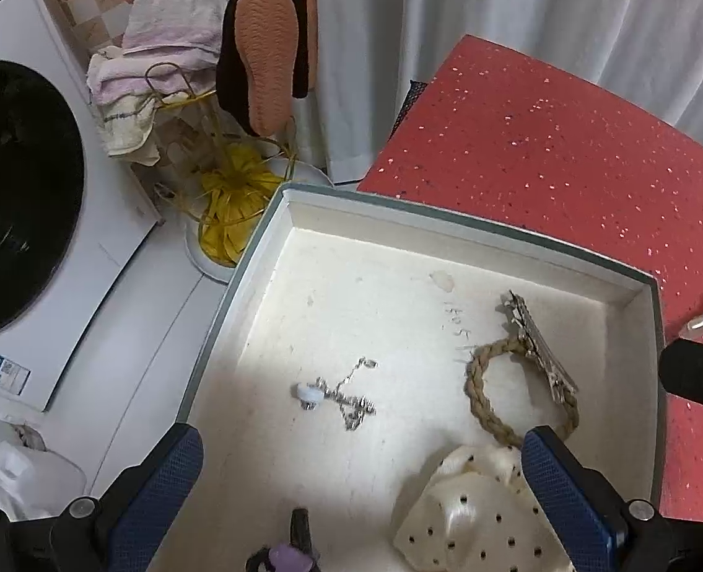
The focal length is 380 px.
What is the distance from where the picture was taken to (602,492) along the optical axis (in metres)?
0.065

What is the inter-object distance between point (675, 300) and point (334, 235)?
0.231 meters

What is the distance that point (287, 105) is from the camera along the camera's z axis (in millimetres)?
512

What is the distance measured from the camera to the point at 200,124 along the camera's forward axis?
0.847 metres

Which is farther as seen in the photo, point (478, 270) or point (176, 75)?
point (176, 75)

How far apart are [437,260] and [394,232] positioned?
2.8 cm

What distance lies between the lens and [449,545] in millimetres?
101

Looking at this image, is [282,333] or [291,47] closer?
[282,333]

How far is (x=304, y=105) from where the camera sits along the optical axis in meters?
0.780

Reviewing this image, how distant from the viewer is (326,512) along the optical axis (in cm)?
14.2

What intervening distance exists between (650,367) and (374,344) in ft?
0.470

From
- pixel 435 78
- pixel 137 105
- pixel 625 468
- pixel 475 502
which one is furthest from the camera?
pixel 137 105

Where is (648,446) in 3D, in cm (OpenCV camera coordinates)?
(14.0, 7.2, 12.7)

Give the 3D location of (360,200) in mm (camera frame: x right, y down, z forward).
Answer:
(4, -42, 184)

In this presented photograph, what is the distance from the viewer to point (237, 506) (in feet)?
0.472

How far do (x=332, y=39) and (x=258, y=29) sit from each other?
28.1 cm

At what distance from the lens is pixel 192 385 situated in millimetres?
142

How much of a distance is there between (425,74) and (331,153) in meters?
0.313

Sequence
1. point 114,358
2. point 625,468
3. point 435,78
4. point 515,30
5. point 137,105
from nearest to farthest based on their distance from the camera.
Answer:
point 625,468 < point 435,78 < point 137,105 < point 515,30 < point 114,358

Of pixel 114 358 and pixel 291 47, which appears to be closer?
pixel 291 47

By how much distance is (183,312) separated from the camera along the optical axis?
2.690 feet

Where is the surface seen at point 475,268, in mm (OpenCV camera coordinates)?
(66, -10, 197)

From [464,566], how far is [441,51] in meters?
0.691
